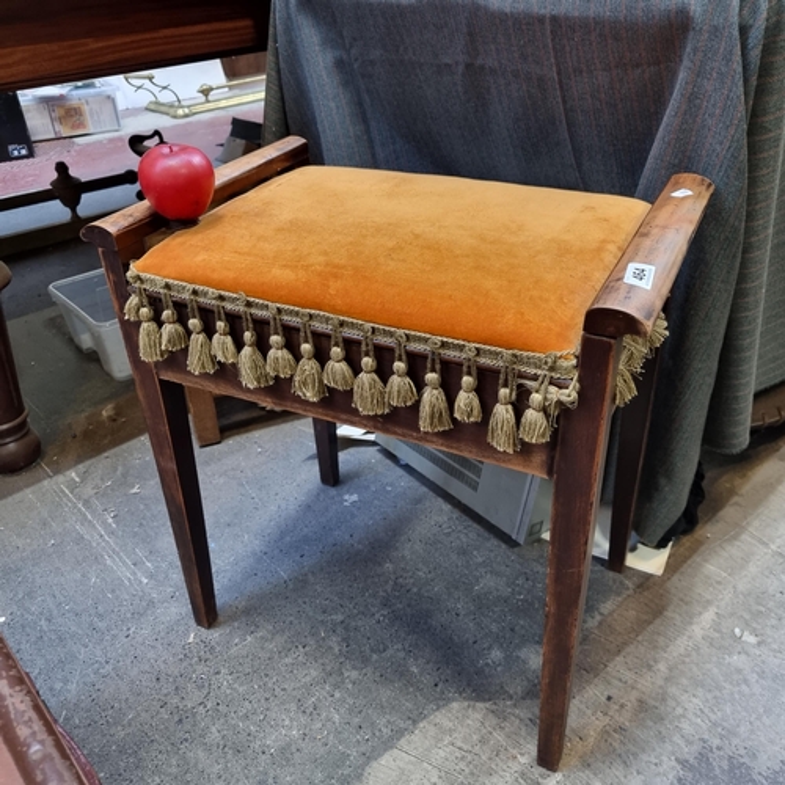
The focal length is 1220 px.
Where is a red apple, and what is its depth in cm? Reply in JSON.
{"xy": [176, 181], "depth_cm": 111.2}
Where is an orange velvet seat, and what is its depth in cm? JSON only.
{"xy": [410, 335], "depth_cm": 100.4}
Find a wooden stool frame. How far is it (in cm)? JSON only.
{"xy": [545, 462], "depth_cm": 101.6}
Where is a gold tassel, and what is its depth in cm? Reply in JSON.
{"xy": [504, 415], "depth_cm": 98.7}
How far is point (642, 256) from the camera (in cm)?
98.2
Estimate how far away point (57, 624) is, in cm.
137.9
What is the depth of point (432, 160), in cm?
144.4
